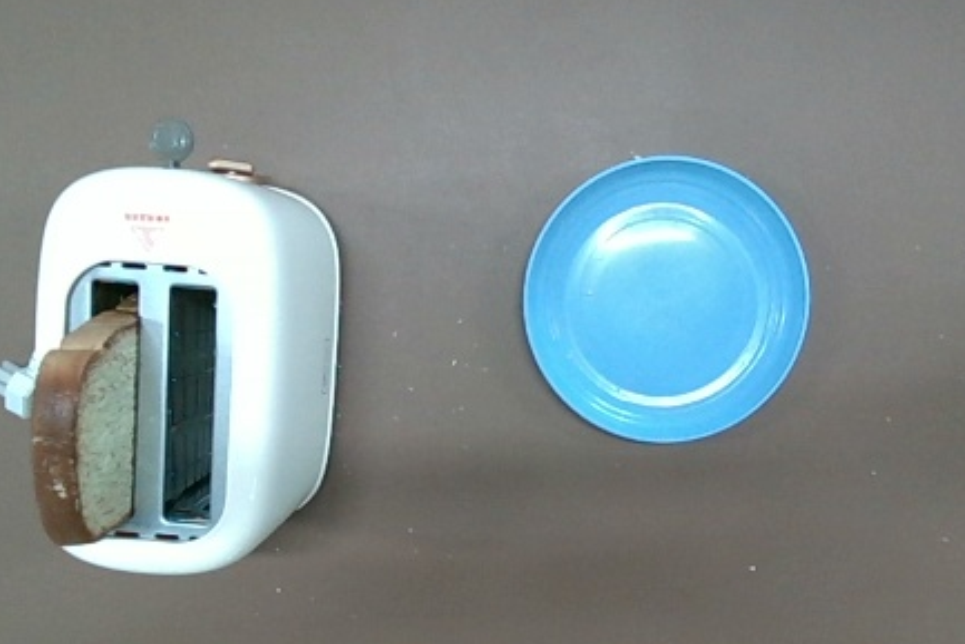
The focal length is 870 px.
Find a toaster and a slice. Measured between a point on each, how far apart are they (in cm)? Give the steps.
Toaster: at (226, 259), depth ≈ 45.3 cm
Slice: at (83, 411), depth ≈ 39.7 cm
Difference across the image ≈ 9.0 cm
Depth difference = 45.3 − 39.7 = 5.6 cm
Total distance = √(difference across the image² + depth difference²) = √(9.0² + 5.6²) = 10.6 cm
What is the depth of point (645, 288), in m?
0.613
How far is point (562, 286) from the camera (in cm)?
60.8
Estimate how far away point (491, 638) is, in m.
0.648
